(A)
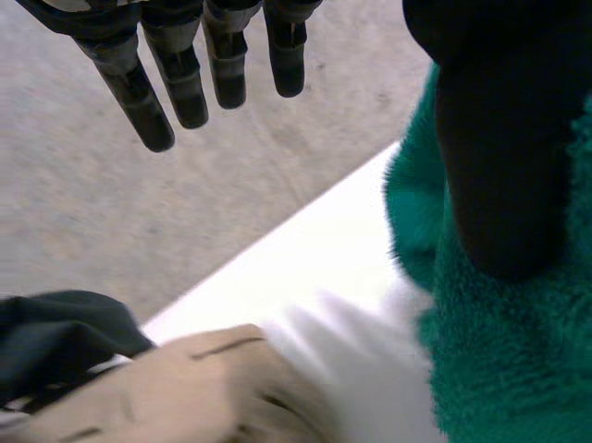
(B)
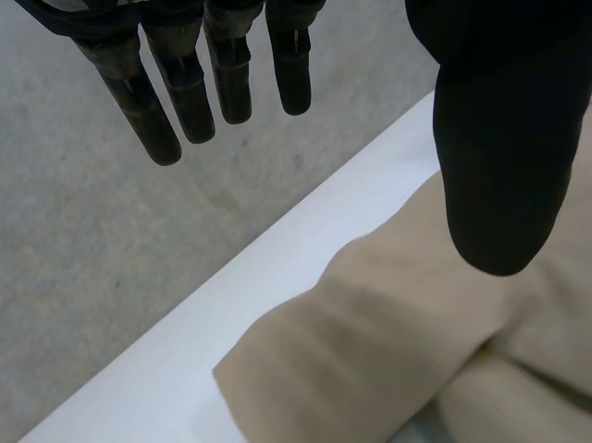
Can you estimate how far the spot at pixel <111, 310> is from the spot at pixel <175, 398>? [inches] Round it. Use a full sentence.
The segment joining the spot at pixel <175, 398> and the spot at pixel <111, 310> has a length of 11 inches.

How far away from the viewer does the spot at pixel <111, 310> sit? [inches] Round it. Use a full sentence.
Relative to the camera, the spot at pixel <111, 310> sits at a depth of 25 inches.

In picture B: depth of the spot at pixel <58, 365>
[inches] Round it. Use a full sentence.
The photo places the spot at pixel <58, 365> at a depth of 24 inches.

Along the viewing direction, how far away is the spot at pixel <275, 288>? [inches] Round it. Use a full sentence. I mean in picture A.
Relative to the camera, the spot at pixel <275, 288> sits at a depth of 14 inches.

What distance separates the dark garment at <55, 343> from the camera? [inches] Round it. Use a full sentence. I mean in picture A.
The photo places the dark garment at <55, 343> at a depth of 9 inches.

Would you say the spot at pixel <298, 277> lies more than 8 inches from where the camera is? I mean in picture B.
yes

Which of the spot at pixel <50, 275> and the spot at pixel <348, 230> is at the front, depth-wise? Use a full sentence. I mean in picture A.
When the spot at pixel <50, 275> and the spot at pixel <348, 230> are compared by distance to the camera, the closer is the spot at pixel <348, 230>.

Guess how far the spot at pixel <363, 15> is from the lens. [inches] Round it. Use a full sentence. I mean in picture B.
The camera sees the spot at pixel <363, 15> at a depth of 32 inches.

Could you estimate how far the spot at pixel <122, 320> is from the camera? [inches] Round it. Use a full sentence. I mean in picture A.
Seen from the camera, the spot at pixel <122, 320> lies at a depth of 11 inches.

